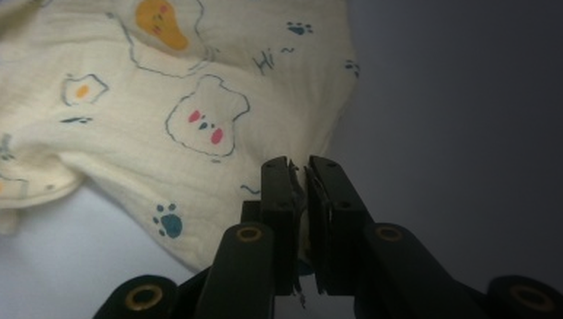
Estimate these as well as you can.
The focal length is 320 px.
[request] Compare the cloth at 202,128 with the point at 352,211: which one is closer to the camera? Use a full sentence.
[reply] Looking at the cloth at 202,128 and the point at 352,211, the camera sits closer to the point at 352,211.
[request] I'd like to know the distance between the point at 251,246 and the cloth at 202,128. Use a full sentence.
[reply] The 3D distance between the point at 251,246 and the cloth at 202,128 comes to 118 mm.
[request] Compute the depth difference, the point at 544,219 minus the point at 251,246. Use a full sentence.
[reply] How much farther the point at 544,219 is than the point at 251,246 from the camera: 73 mm.
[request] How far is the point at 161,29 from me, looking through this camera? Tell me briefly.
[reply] The point at 161,29 is at a depth of 203 mm.
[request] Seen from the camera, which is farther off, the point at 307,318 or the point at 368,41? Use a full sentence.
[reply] Comparing the point at 307,318 with the point at 368,41, the object at greater depth is the point at 368,41.
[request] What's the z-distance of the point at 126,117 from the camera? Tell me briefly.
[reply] The point at 126,117 sits 183 mm from the camera.
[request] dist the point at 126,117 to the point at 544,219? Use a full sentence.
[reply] The 3D distance between the point at 126,117 and the point at 544,219 comes to 218 mm.
